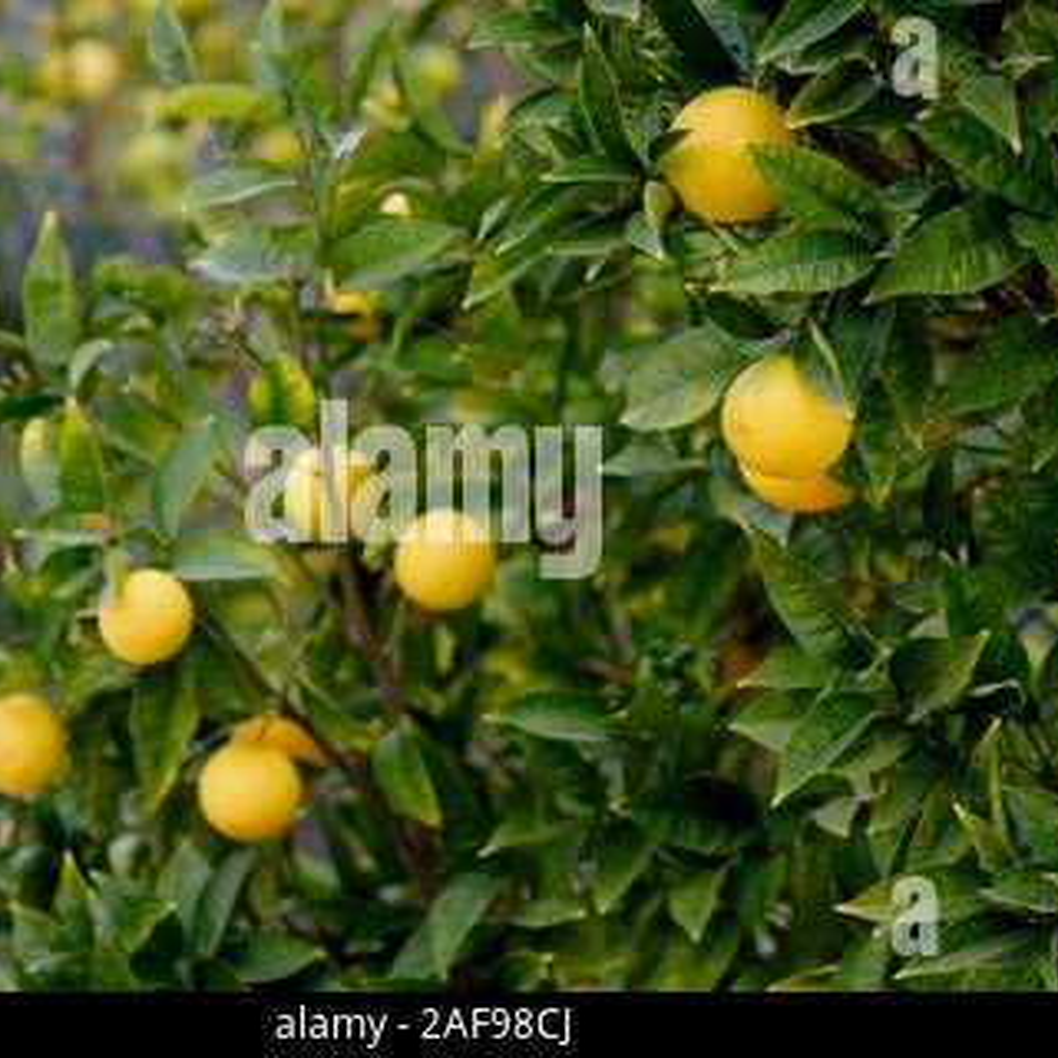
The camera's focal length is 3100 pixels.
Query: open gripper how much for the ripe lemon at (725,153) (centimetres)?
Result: 6.6 centimetres.
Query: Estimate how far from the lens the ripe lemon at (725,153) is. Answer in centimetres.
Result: 149.5 centimetres.
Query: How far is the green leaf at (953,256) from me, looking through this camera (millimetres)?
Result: 1475 millimetres.
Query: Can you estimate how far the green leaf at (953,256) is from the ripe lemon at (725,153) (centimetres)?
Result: 12.0 centimetres.
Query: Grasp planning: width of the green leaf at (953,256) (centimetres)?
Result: 3.8 centimetres.
